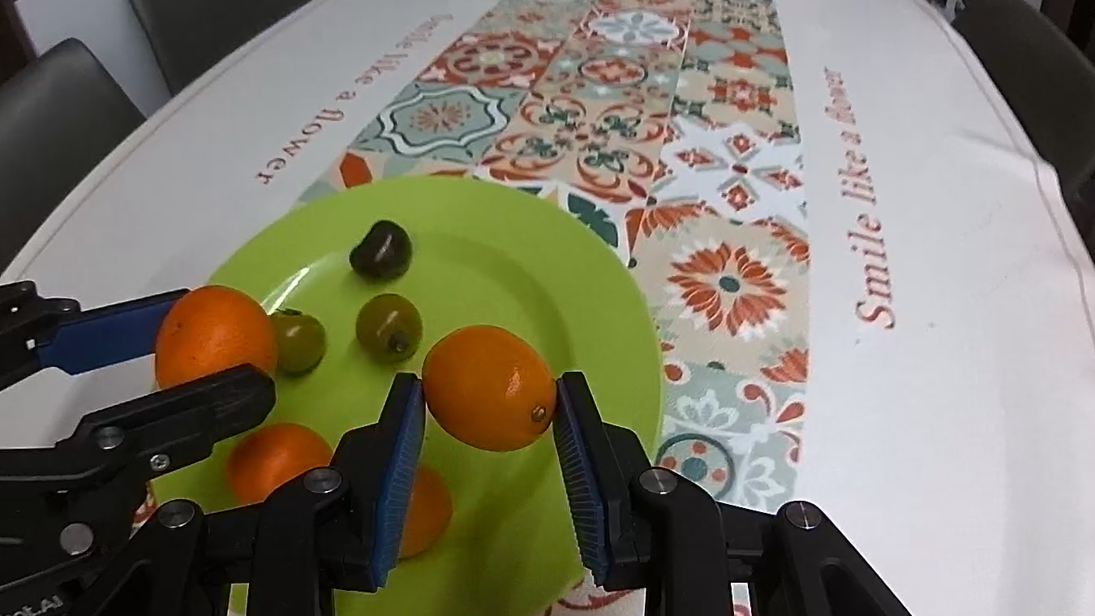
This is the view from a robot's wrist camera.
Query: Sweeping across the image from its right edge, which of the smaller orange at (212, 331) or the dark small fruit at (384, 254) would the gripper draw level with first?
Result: The dark small fruit.
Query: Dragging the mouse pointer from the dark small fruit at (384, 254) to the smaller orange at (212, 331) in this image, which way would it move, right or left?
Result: Left.
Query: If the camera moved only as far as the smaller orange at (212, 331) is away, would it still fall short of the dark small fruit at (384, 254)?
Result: Yes.
